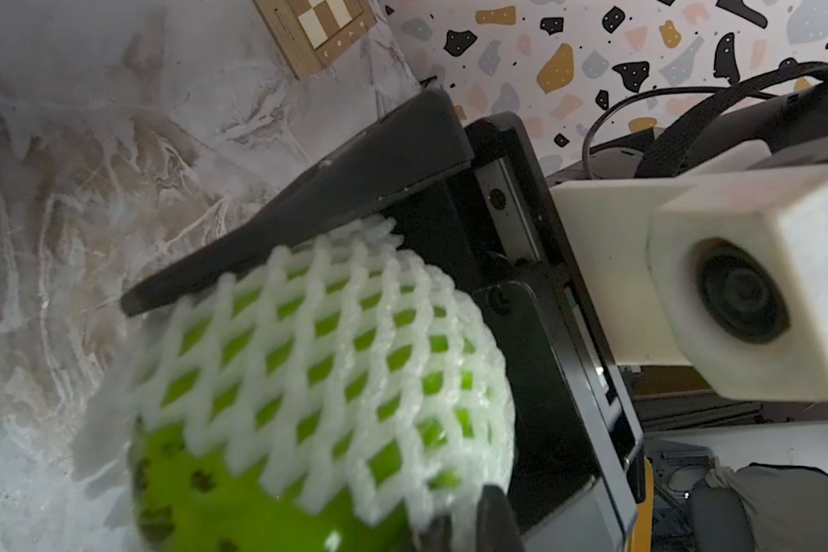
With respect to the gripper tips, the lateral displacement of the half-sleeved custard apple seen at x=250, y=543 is 3.6cm left.
